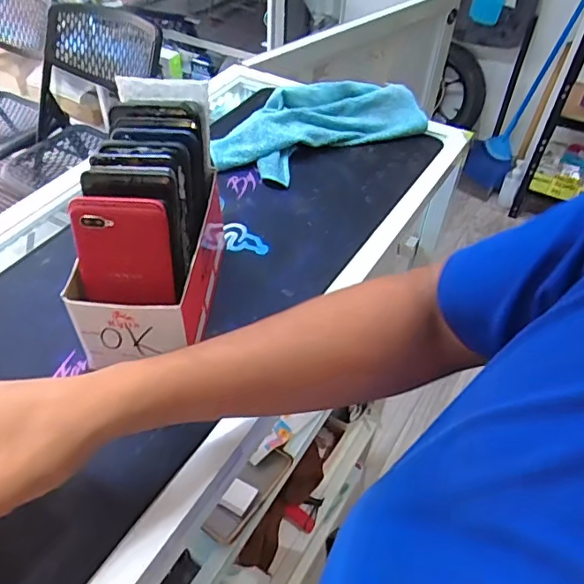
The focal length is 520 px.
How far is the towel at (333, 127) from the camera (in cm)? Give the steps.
Opposite edges: (214, 167), (410, 90)
Real size ~ 27.9 cm
Apparent size = sqrt((410 - 214)**2 + (167 - 90)**2) = 211 px
Depth = focal length * real size / apparent size = 520 * 27.9 / 211 = 68.8 cm
